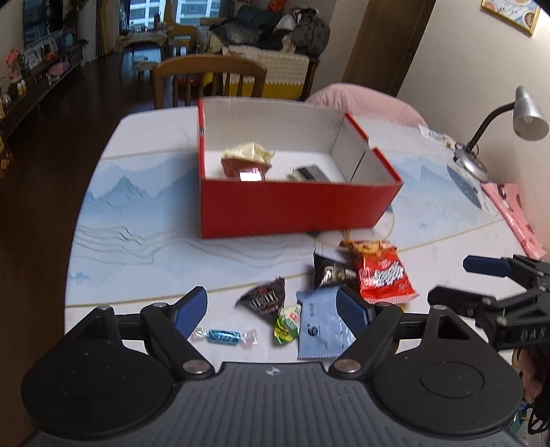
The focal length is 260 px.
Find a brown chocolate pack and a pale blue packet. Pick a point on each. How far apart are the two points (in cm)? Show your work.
Brown chocolate pack: at (265, 299), depth ~ 27.2 cm
Pale blue packet: at (320, 327), depth ~ 26.7 cm
Offset in the image plane ~ 6.9 cm
Depth offset = 27.2 - 26.7 = 0.5 cm
Straight-line distance = sqrt(offset in the image plane**2 + depth offset**2) = sqrt(6.9**2 + 0.5**2) = 6.9 cm
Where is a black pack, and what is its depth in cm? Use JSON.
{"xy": [332, 273], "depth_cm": 30.8}
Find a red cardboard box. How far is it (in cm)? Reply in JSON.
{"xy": [299, 206], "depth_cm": 32.0}
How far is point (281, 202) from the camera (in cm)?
30.5
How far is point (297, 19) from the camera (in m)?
1.625
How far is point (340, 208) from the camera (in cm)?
34.1
